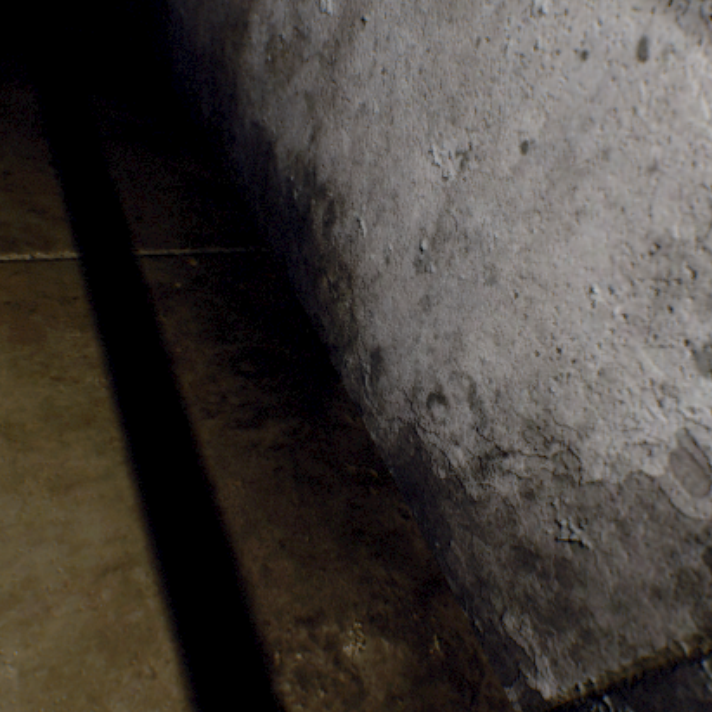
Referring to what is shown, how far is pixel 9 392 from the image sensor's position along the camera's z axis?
3.57 ft

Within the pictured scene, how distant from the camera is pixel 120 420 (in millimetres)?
1126

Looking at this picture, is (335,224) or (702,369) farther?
(335,224)

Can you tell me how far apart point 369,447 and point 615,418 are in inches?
25.0

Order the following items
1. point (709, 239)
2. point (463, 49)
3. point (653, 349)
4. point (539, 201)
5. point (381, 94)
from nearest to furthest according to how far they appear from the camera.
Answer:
point (709, 239), point (653, 349), point (539, 201), point (463, 49), point (381, 94)

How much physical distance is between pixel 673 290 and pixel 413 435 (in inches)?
24.4

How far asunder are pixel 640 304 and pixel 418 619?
0.71 m

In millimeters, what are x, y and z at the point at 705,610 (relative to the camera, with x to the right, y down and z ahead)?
(429, 310, 683)

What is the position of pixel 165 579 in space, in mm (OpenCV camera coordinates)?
(-317, 371, 970)

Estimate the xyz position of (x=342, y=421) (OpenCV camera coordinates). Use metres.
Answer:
(-0.03, 0.15, 1.30)

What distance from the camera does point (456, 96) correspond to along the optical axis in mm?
900

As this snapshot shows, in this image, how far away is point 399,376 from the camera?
1.17 m

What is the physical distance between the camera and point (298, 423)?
126 centimetres

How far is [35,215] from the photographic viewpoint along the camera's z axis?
1.40 meters

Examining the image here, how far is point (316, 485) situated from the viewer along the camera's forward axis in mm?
1173

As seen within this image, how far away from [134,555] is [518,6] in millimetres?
1062

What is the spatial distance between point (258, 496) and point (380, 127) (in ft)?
2.54

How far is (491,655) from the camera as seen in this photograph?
1050 mm

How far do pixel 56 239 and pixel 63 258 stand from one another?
71 millimetres

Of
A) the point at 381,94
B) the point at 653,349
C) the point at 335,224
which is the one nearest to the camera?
the point at 653,349

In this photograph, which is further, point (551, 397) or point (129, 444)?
point (129, 444)

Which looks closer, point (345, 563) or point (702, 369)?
point (702, 369)

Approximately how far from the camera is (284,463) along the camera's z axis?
1183 millimetres
